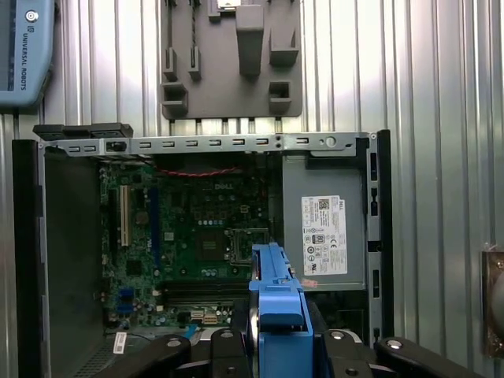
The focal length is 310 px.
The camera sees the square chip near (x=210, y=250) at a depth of 18 inches.
